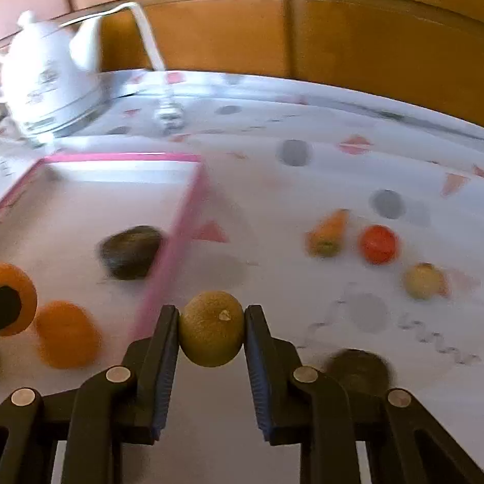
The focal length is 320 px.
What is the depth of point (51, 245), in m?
0.246
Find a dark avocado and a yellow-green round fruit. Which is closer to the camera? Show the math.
Dark avocado: pixel (131, 249), depth: about 19.7 cm
Yellow-green round fruit: pixel (210, 328), depth: about 10.9 cm
Compare the depths: 10.9 < 19.7
Answer: yellow-green round fruit
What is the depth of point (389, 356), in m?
0.161
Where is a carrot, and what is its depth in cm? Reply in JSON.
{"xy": [329, 233], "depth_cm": 21.6}
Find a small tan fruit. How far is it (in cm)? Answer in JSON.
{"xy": [422, 279], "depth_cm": 17.8}
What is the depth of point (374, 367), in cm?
13.8
